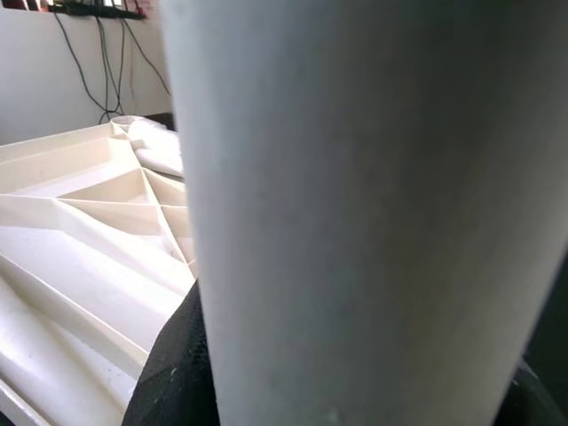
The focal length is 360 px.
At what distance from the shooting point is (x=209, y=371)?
0.065 meters

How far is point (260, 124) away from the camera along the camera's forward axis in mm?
47

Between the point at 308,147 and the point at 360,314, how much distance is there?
0.086 feet

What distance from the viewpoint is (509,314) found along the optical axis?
2.29 inches

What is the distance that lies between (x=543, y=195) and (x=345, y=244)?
2.8 centimetres

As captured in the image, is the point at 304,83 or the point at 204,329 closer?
the point at 304,83

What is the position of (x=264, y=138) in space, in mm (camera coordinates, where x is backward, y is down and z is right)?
(-48, -9, -3)

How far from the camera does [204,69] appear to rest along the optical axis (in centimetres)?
4.9

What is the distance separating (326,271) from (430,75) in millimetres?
29

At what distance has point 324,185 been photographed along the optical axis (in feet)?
0.157

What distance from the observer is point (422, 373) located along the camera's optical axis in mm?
58

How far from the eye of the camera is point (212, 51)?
0.047 metres

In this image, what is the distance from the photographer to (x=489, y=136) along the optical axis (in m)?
0.044

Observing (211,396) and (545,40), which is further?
(211,396)

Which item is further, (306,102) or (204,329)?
(204,329)

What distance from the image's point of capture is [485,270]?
5.2cm

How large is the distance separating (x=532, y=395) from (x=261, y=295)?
5.4 centimetres

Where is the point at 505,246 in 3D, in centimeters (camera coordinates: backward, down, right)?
(-5.1, 0.6, 3.2)

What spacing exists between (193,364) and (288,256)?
0.029 m

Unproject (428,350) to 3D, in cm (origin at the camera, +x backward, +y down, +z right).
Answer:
(-5.6, 2.2, 2.3)

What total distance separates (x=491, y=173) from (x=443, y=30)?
0.061 ft
